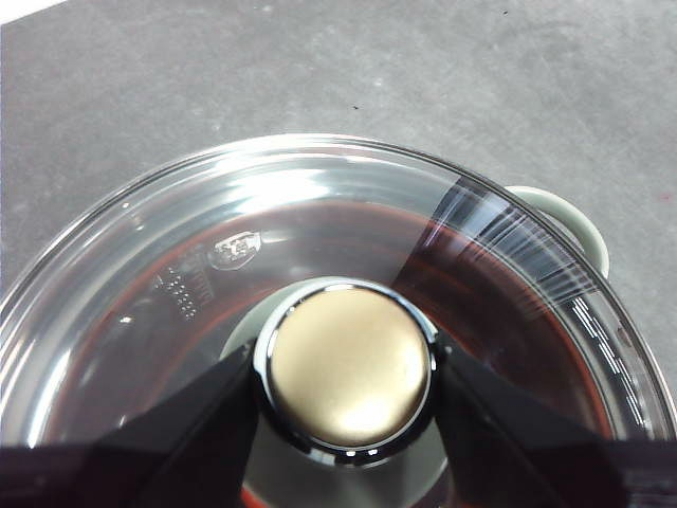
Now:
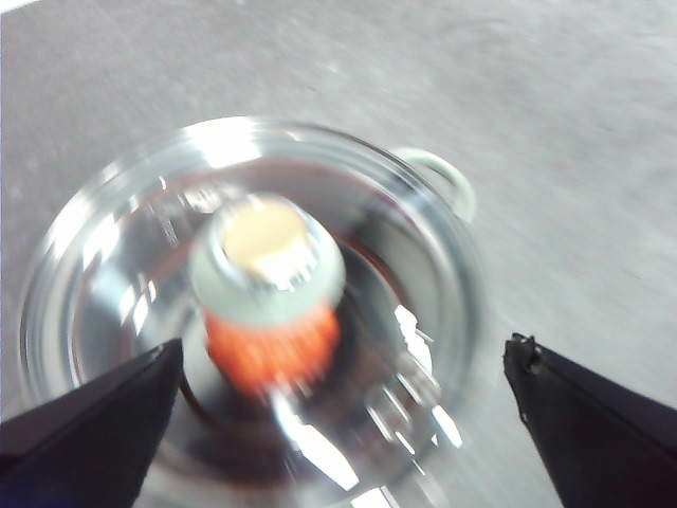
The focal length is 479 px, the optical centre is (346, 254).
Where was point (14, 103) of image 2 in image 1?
[3, 130]
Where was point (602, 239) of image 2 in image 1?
out of view
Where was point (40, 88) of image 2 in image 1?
[35, 112]
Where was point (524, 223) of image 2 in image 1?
[628, 269]
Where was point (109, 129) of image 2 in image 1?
[114, 160]
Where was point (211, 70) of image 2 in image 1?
[235, 88]
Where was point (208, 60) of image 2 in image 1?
[232, 77]
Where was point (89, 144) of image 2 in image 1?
[90, 179]
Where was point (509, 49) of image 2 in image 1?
[583, 56]
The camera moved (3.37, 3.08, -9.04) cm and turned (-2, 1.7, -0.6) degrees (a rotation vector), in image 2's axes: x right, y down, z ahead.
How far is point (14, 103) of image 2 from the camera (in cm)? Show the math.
In image 1: (3, 130)
Lens distortion: small
Corrected for the turn = (3, 130) rotated by (2, -1.7, 0.6) degrees = (-21, 105)
Shift in x = -21 - 14 = -35 px
Pixels from centre = -21 - 346 = -367 px
Depth = (focal length × move right - pixels from centre × move ahead) / shift = (479 × 3.37 - (-367) × (-9.04)) / (-35) = (1614.23 - 3317.68) / (-35) = -1703.45 / (-35) = 48.7 cm
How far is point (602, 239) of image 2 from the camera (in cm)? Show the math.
In image 1: out of view, so can't triangulate
Depth by eye ≈ 47.3 cm
